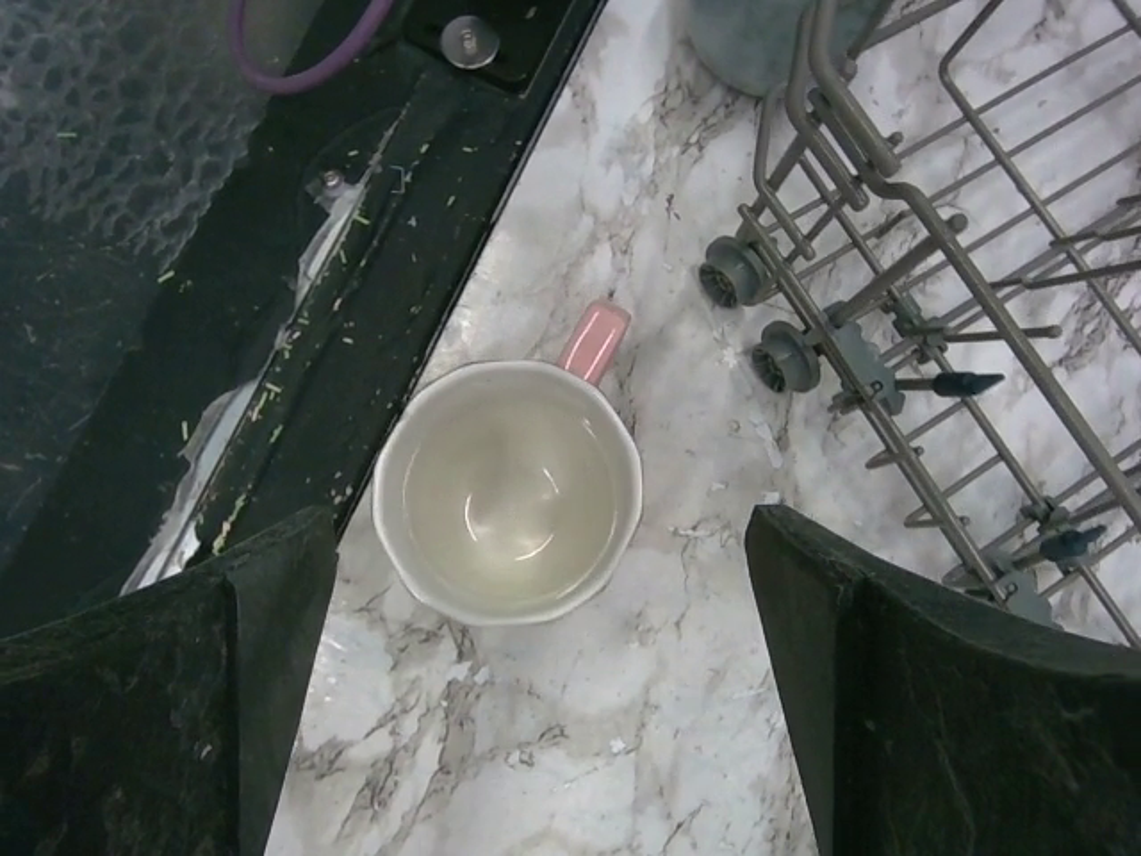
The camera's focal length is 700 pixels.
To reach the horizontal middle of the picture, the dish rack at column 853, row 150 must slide left.
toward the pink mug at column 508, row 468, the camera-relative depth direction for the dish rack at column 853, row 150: farther
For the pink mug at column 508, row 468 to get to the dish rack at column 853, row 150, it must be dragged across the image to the right.
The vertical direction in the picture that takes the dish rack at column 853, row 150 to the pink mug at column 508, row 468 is down.
